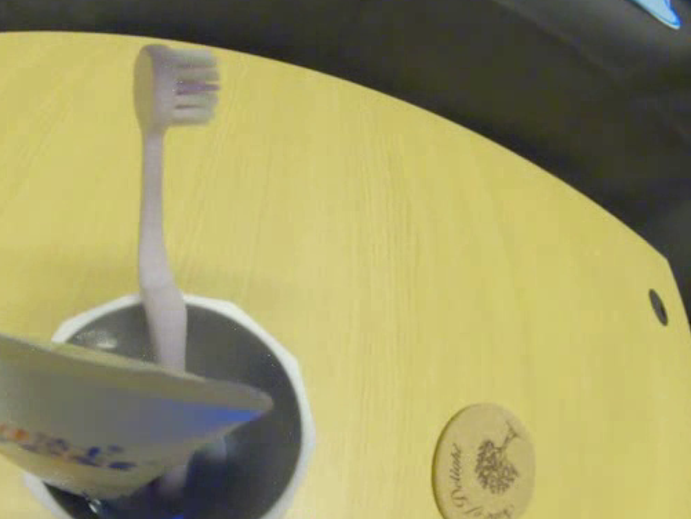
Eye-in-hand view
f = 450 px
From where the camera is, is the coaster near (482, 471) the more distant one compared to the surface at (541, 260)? no
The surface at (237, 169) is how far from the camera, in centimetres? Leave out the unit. 32.4
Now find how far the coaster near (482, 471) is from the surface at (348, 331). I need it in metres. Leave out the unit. 0.150
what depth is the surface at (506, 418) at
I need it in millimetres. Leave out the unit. 305
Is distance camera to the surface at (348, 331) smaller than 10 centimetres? no
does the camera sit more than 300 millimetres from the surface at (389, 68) yes
